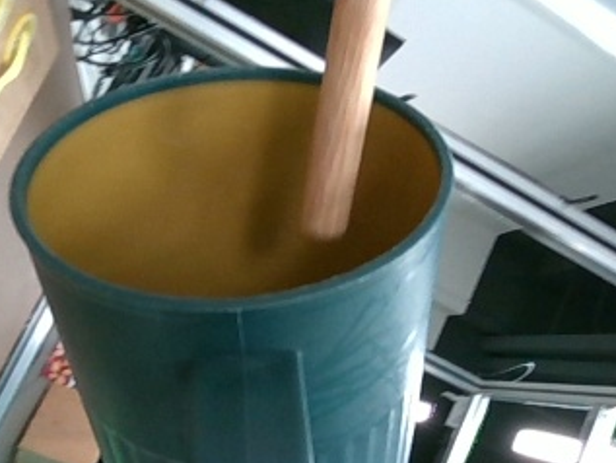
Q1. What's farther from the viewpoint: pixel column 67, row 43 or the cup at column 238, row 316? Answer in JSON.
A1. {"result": "pixel column 67, row 43"}

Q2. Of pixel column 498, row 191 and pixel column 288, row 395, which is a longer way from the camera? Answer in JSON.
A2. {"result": "pixel column 498, row 191"}

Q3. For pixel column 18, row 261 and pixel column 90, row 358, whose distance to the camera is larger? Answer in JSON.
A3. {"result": "pixel column 18, row 261"}

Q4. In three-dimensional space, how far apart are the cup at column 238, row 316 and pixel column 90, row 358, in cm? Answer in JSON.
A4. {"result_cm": 3}

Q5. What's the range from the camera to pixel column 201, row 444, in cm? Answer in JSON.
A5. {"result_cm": 10}

